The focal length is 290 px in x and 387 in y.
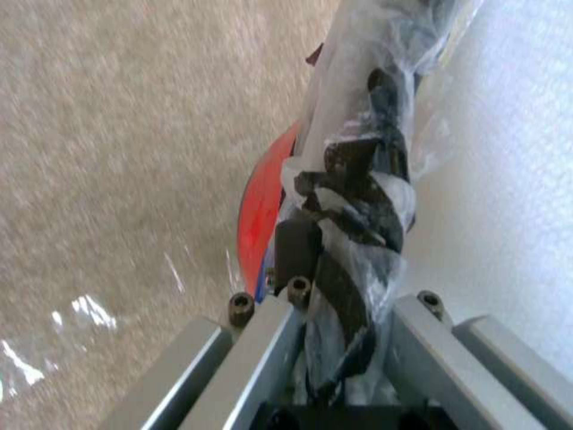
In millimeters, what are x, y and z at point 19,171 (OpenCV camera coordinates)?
(-296, -37, 321)

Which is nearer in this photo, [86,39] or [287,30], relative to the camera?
[86,39]

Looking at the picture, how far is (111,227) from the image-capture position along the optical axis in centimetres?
35.1

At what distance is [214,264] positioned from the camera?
1.325 feet

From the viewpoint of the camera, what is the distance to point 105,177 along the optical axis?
35.5 centimetres

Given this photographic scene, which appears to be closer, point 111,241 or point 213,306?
point 111,241

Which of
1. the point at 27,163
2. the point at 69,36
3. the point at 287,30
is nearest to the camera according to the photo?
the point at 27,163

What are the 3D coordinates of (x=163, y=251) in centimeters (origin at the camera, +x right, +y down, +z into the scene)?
(-15.7, 3.4, 37.3)

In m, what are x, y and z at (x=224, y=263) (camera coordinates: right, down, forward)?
(-0.087, 0.050, 0.412)

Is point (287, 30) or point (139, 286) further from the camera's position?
point (287, 30)

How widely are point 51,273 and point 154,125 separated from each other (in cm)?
17.6

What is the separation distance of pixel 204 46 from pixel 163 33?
5.8 cm

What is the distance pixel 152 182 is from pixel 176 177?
1.21 inches

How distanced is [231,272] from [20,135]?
0.27m

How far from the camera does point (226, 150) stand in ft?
1.40

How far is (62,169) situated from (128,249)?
3.96 inches

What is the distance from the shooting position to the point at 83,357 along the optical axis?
0.33 metres

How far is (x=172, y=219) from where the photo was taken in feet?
1.25

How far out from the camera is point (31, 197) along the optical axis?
32.2cm

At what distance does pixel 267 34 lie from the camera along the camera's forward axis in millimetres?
492

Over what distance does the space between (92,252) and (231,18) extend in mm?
331

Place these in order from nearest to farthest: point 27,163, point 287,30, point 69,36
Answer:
1. point 27,163
2. point 69,36
3. point 287,30

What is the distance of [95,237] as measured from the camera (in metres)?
0.34
